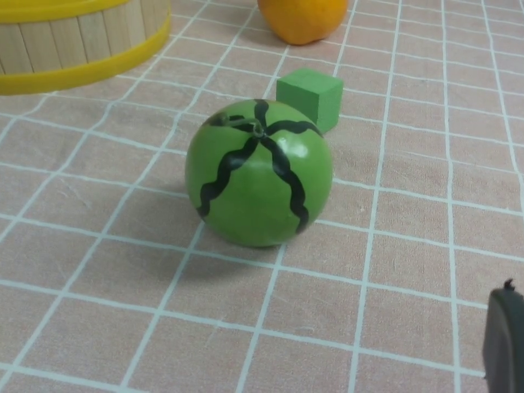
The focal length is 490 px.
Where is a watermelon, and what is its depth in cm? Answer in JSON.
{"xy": [258, 172], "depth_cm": 22.5}
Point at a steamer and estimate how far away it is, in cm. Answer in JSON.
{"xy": [53, 49], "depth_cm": 34.9}
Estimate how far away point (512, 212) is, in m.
0.322
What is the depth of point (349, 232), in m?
0.292
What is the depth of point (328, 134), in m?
0.362
